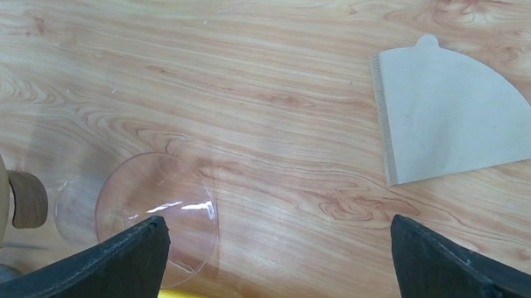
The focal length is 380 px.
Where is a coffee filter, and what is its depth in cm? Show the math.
Location: (456, 117)
Edges: (445, 49), (469, 170)
Size in pixels = √((469 − 445)² + (170 − 49)²) = 123 px
Actual size ≈ 9.6 cm
Distance from the camera = focal length × actual size ÷ size in pixels = 380 × 9.6 ÷ 123 = 29.7 cm
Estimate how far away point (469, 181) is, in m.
0.296
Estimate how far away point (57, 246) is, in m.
0.413
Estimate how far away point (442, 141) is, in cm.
29.8
